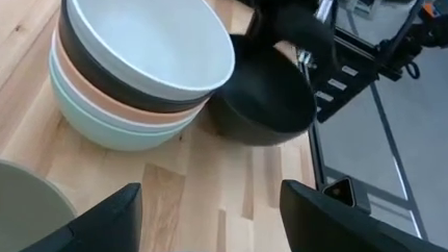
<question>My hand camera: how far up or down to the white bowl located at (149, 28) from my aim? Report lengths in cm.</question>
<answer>up 4.2</answer>
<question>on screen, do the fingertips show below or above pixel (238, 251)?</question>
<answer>above</answer>
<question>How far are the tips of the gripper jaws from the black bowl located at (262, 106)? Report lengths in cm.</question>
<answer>36.8</answer>
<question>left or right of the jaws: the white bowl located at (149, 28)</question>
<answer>left</answer>
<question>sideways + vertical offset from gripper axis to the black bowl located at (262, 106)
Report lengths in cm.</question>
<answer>right 10.2, down 6.1</answer>
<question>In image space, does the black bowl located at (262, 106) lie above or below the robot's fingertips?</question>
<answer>above</answer>
